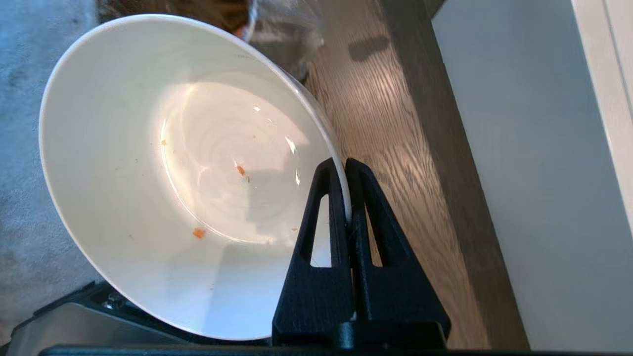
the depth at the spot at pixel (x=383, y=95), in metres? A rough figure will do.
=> It's about 0.64 metres away.
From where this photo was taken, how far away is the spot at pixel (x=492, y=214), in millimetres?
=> It's 515 millimetres away.
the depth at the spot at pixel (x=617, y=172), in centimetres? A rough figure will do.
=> Somewhere near 23 centimetres.
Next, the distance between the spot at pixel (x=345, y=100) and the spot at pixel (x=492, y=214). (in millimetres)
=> My estimate is 344 millimetres.
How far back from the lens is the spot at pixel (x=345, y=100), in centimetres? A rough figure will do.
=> That's 65 centimetres.
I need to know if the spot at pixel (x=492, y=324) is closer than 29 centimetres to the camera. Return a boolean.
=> False
